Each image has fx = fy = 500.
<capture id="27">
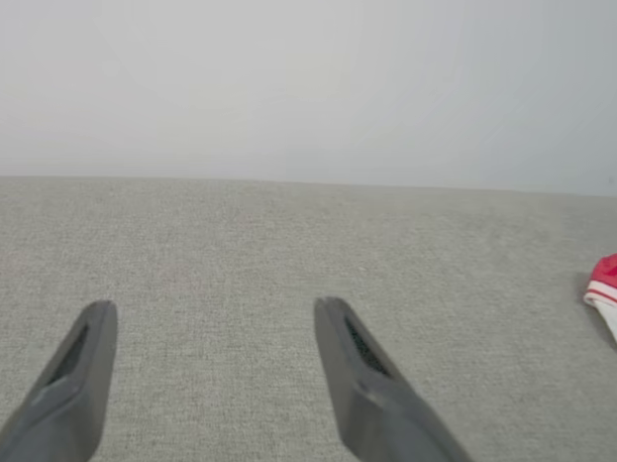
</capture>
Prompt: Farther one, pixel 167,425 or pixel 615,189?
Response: Pixel 615,189

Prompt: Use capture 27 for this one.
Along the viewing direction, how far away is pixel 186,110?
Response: 21.6 inches

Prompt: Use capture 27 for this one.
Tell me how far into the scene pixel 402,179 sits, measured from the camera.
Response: 26.2 inches

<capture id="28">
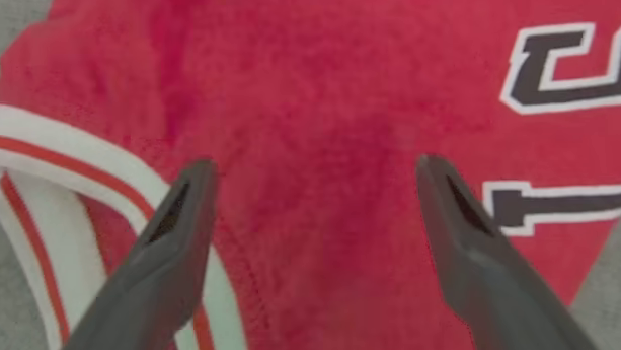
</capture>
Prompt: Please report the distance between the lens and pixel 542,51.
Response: 6.4 inches

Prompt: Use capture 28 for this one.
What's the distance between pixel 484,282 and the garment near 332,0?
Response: 4.8 inches

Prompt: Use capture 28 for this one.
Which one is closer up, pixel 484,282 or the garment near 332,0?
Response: Pixel 484,282

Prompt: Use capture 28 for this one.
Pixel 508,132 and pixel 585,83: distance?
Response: 1.2 inches

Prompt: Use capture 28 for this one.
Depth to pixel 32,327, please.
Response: 7.2 inches

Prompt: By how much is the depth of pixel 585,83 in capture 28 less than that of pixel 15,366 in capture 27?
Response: 2.7 inches

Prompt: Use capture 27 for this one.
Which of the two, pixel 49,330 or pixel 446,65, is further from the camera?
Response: Pixel 446,65

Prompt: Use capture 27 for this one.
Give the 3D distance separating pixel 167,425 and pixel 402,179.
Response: 19.9 inches

